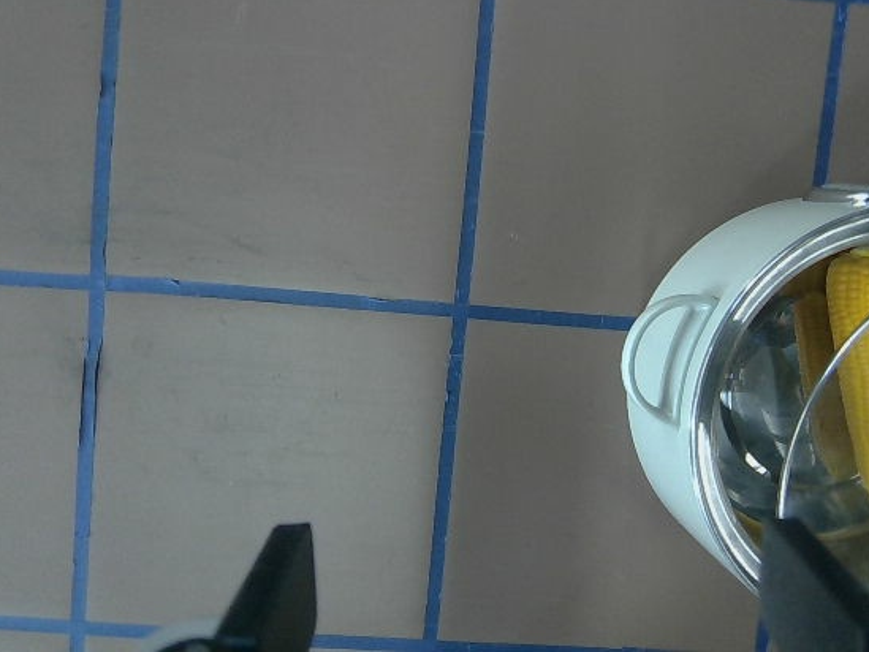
Does the pot at pixel (695, 423) lie on the left-hand or right-hand side of the gripper?
1: left 2: right

2: right

find the forward offset of the pot at pixel (695, 423) from the fingertips along the tool axis
1: 21.1 centimeters 2: 15.0 centimeters

1: 21.1 centimeters

